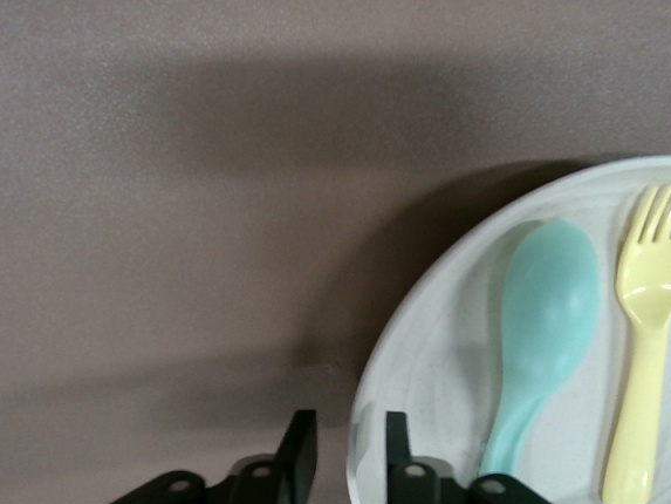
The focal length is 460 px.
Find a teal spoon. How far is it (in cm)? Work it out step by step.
Pixel: (550, 293)
Opposite edges: (501, 345), (584, 355)
Span in the image = sqrt((584 - 501)**2 + (355 - 345)**2) = 84 px
Physical span ~ 3.0 cm
Distance from the camera = focal length * physical span / span in the image = 460 * 3.0 / 84 = 16.4 cm
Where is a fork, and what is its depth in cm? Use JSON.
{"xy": [657, 243], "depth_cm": 16.6}
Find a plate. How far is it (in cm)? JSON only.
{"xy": [433, 369], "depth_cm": 17.0}
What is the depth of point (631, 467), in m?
0.20
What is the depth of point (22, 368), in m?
0.14
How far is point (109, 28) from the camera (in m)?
0.12
